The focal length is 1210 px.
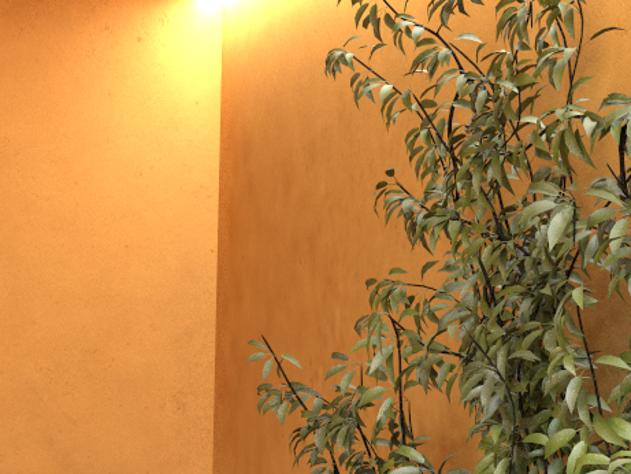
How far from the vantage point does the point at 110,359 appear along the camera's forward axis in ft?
19.4

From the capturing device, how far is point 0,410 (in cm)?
573

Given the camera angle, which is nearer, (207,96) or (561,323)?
(561,323)

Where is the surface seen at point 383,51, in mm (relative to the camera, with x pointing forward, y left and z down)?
(4035, -224, -605)

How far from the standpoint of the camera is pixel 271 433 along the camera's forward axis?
16.8ft

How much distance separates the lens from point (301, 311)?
15.7 ft

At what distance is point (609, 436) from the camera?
194 centimetres

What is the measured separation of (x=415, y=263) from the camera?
374cm

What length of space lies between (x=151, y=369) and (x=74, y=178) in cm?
100

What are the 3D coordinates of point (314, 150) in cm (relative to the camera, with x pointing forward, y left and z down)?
(468, 1, -33)

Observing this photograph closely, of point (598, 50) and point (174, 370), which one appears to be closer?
point (598, 50)

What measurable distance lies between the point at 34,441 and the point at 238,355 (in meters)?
1.09

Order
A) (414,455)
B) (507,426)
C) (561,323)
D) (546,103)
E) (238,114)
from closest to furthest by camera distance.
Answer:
(561,323), (507,426), (414,455), (546,103), (238,114)

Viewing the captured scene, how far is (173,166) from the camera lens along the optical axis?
236 inches

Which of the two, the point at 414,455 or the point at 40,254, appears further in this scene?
the point at 40,254

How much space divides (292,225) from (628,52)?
94.5 inches

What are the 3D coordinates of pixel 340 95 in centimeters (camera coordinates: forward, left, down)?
(442, -9, -51)

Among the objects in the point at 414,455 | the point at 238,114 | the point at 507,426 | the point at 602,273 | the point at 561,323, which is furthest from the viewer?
the point at 238,114

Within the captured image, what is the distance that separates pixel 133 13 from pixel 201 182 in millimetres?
872

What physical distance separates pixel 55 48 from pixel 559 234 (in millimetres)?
4149

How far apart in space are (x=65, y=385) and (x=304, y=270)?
169 centimetres

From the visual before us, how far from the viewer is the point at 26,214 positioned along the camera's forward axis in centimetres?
577

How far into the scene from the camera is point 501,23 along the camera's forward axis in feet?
8.98
